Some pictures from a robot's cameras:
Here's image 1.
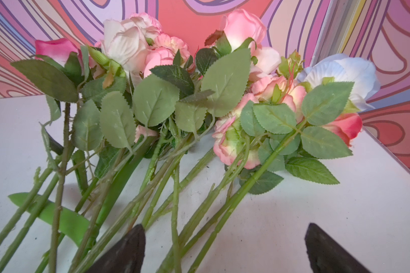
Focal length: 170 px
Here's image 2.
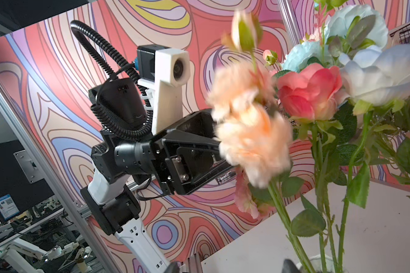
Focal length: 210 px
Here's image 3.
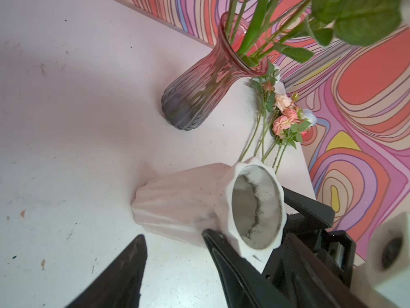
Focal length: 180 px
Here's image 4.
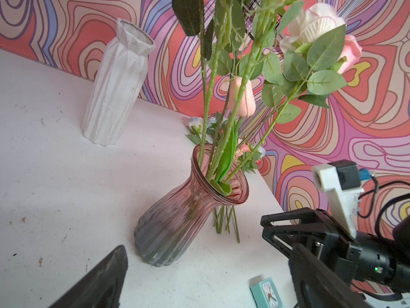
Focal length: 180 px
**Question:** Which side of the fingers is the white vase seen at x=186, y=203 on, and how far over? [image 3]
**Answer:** 2.5 cm left

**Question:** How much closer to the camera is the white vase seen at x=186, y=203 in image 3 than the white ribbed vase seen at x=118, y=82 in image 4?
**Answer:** 15.7 cm

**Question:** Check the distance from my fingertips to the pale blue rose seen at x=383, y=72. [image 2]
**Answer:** 19.9 cm

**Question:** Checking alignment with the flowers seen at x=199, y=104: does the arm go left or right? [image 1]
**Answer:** left

